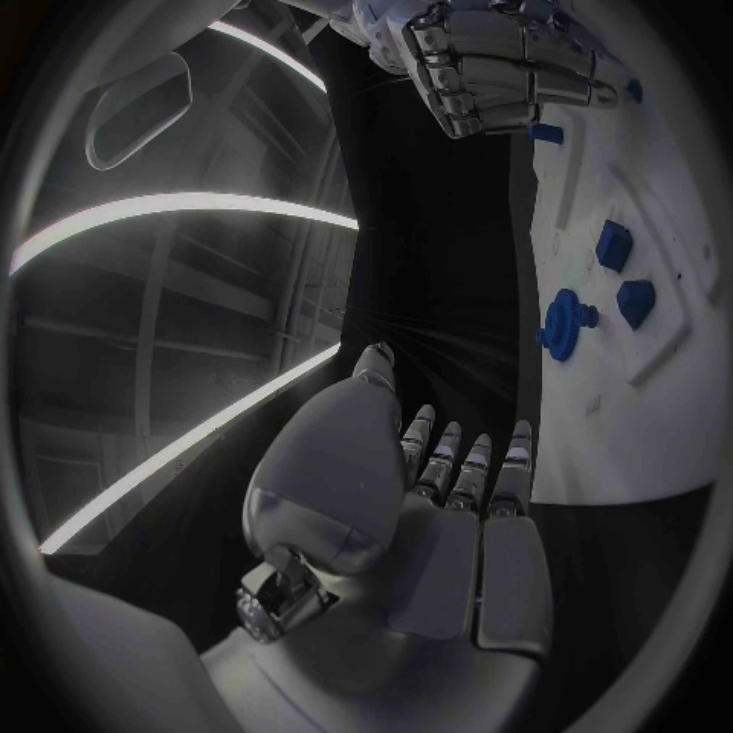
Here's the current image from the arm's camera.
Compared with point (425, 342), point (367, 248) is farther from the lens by 0.414 metres.
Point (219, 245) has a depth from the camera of 1.615 metres.
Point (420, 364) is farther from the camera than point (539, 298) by 0.851 metres.
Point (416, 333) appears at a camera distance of 1.164 metres.
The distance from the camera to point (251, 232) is 1.855 metres.
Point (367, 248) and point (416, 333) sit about 0.756 metres from each other.
